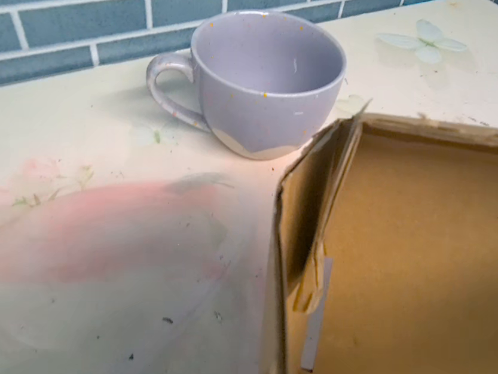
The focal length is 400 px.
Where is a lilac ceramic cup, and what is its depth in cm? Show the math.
Location: (263, 63)
Edges: (213, 133), (283, 13)
Size in pixels = sqrt((283 - 213)^2 + (133 - 13)^2) = 139 px
Real size ≈ 12.2 cm
Depth = focal length * real size / size in pixels = 400 * 12.2 / 139 = 35.1 cm
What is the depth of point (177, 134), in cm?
34.4
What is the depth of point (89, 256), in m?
0.261
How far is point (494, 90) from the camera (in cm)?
46.0
